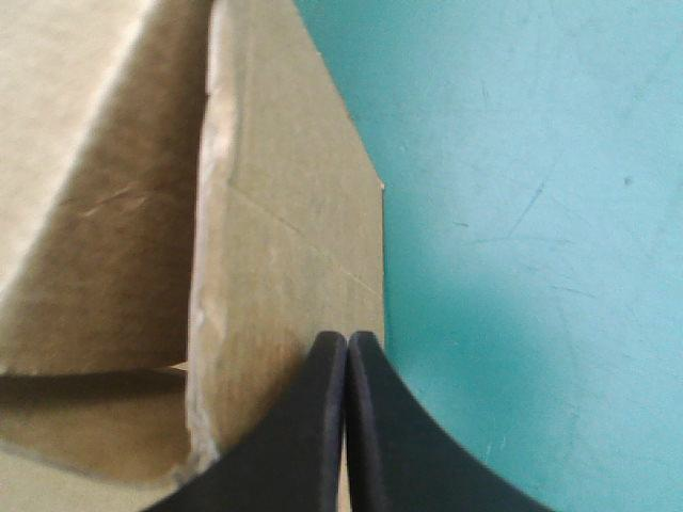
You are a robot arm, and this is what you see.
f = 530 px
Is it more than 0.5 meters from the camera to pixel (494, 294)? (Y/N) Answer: N
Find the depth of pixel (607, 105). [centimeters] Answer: 24.1 centimeters
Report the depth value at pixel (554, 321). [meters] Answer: 0.238 meters
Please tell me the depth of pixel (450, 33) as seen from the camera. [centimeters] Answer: 26.1 centimeters
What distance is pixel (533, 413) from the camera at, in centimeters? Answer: 23.6 centimeters
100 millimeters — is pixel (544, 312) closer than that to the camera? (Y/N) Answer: N
